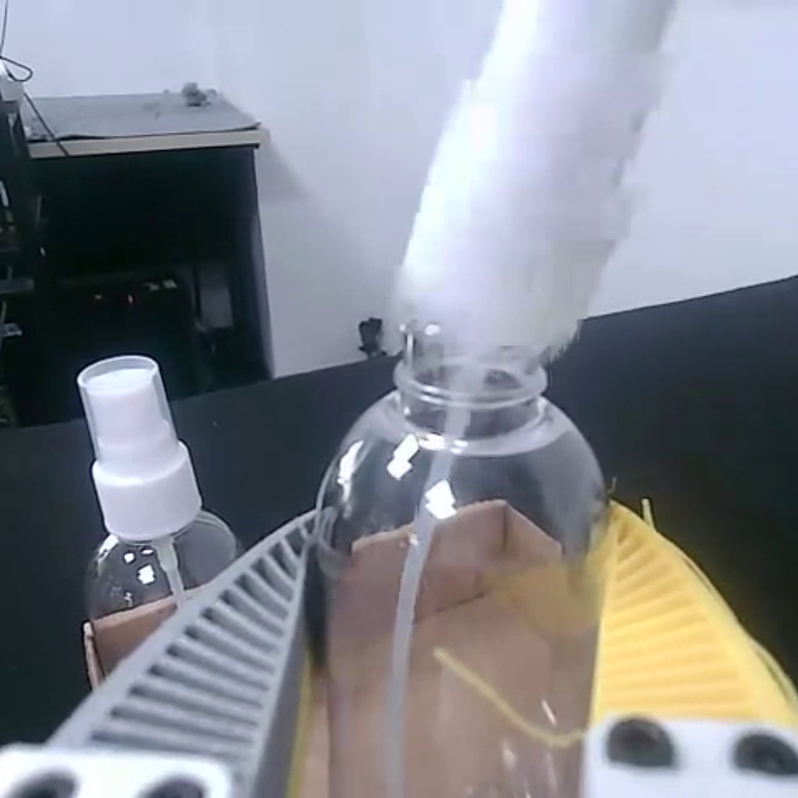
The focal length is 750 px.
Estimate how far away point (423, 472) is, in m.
0.10
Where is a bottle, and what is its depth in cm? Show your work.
Position in the image: (461, 519)
Endpoints: (310, 561), (604, 561)
Apparent size = 604 - 310 = 294 px
Real size ≈ 4.2 cm
Distance from the camera = focal length · real size / apparent size = 750 · 4.2 / 294 = 10.7 cm
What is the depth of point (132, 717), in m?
0.08
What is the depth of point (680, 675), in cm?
9.0
